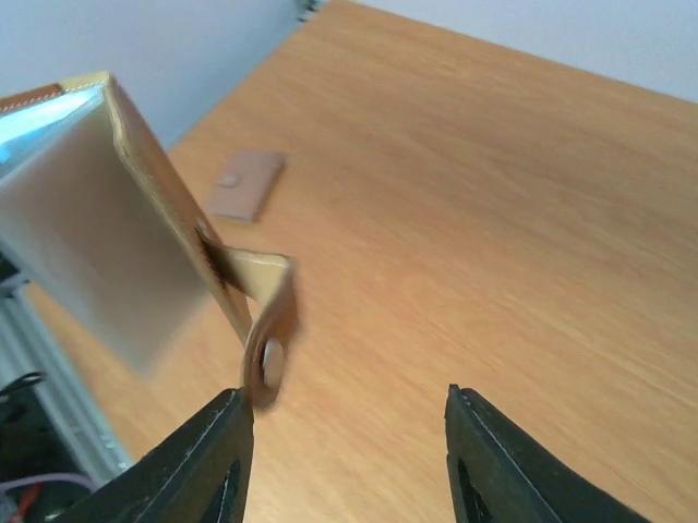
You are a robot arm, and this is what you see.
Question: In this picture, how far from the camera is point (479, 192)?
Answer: 19.6 inches

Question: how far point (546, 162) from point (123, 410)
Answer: 22.2 inches

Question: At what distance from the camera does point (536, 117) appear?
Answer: 20.6 inches

